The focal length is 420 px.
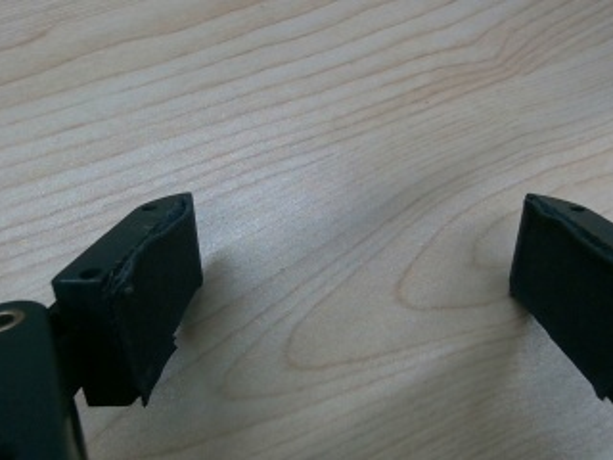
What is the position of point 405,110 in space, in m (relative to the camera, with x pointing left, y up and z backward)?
(-0.032, 0.038, -0.132)

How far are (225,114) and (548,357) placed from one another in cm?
11.4

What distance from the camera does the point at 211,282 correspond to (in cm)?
11.2

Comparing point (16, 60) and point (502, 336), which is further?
point (16, 60)

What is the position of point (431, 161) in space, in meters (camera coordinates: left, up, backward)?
(-0.038, 0.021, -0.124)

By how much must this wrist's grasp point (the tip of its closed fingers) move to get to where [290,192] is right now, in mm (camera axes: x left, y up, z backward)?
(15, 6, -14)

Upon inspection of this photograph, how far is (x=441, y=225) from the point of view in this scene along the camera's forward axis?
0.12 metres

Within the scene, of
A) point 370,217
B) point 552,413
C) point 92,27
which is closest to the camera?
point 552,413

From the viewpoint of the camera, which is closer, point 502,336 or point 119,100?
point 502,336

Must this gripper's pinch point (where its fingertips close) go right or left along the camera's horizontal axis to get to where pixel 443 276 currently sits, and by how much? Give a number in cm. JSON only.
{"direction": "right", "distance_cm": 2.6}

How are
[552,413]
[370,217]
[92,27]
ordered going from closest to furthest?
[552,413] < [370,217] < [92,27]

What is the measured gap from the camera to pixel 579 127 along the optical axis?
0.13 metres

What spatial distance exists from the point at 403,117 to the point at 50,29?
0.12 m

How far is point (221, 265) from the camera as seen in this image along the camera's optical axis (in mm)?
113

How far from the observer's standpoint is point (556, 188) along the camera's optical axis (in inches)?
4.66

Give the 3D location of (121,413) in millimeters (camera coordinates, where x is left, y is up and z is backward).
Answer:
(42, -42, -97)

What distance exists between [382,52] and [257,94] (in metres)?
0.05

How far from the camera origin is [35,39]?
0.14m

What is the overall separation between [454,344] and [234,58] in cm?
11.2

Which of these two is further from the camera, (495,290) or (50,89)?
(50,89)

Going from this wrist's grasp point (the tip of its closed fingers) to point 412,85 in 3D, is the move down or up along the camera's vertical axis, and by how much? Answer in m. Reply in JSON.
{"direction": "up", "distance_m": 0.043}

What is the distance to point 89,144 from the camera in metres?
0.13

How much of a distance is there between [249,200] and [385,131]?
4.7cm

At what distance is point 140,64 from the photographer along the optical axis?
14.1 centimetres

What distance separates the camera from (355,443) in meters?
0.09

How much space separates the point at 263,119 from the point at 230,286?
54 mm

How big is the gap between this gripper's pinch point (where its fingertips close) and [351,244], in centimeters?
1.1
